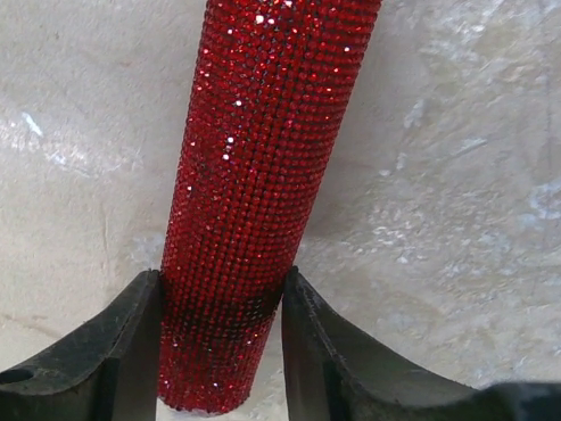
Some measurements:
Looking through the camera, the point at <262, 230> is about 12.4 centimetres away.
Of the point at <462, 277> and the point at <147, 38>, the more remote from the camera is the point at <462, 277>.
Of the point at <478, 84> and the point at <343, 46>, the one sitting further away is the point at <478, 84>.
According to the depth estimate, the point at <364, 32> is 11.2 centimetres from the camera.
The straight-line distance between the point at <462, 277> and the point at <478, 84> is 6.3 centimetres.
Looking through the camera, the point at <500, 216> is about 15.9 centimetres away.
